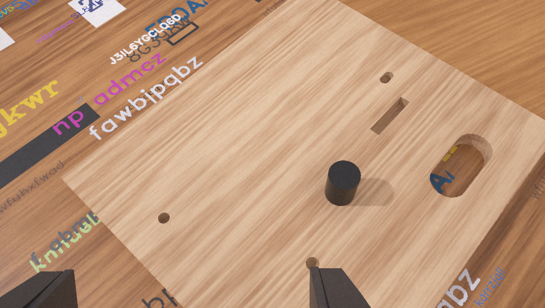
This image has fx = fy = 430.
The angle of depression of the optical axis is 60 deg.
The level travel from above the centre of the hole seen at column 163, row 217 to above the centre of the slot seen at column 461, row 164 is 14.6 centimetres.
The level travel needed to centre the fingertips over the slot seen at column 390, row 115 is 13.4 centimetres.
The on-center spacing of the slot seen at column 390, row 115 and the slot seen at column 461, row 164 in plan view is 4.3 centimetres.
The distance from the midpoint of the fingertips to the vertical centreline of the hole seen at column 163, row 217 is 5.9 centimetres.
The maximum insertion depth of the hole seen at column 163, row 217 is 0.6 centimetres.
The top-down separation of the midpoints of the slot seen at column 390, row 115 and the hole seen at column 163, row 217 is 12.6 centimetres.
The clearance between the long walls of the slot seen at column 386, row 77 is 0.5 centimetres.
